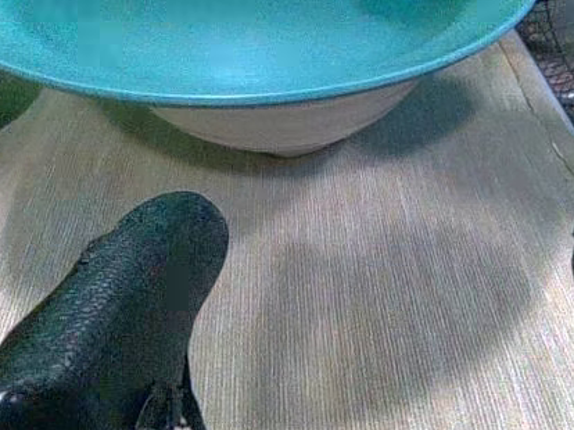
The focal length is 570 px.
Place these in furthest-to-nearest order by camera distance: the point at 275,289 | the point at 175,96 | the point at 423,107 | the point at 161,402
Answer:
the point at 423,107
the point at 275,289
the point at 175,96
the point at 161,402

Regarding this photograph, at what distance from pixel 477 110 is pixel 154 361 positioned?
234 millimetres

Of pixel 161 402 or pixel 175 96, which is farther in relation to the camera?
pixel 175 96

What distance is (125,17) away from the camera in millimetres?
235

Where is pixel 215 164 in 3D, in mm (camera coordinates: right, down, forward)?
(-32, -23, 259)

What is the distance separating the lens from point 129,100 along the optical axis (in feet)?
0.411

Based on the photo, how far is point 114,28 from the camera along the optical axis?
228mm

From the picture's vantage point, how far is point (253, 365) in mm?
195

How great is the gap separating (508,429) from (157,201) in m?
0.137

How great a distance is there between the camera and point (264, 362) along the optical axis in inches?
7.69

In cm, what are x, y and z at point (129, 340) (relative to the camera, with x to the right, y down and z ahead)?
(-1.8, 1.5, 7.0)

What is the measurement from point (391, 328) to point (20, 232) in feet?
0.501

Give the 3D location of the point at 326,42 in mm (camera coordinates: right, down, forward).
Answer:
(16, -70, 224)

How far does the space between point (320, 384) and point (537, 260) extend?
0.095 m

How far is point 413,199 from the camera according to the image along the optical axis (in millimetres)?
237

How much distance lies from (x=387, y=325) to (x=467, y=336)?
0.092 feet

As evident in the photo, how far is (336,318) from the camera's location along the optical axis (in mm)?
203

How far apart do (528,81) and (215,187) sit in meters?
0.167

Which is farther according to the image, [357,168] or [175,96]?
[357,168]

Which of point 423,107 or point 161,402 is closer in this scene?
point 161,402

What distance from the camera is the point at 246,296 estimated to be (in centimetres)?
21.4

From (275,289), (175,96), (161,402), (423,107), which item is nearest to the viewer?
(161,402)

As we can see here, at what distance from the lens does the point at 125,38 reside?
226 mm
